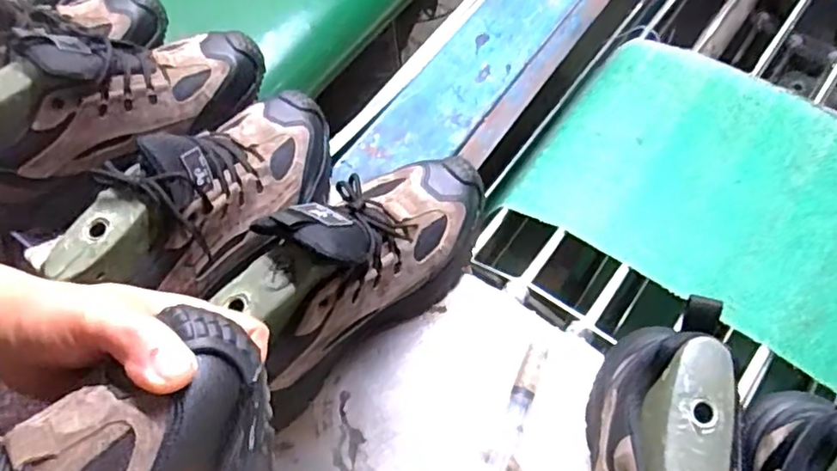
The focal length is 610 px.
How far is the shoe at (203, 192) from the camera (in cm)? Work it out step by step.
Edge pixels: (67, 281), (305, 94)
Real size across the view ≈ 25.8 cm
Apparent size = √((305 - 67)² + (281 - 94)²) = 303 px
Distance from the camera = focal length × real size / apparent size = 610 × 25.8 / 303 = 51.9 cm
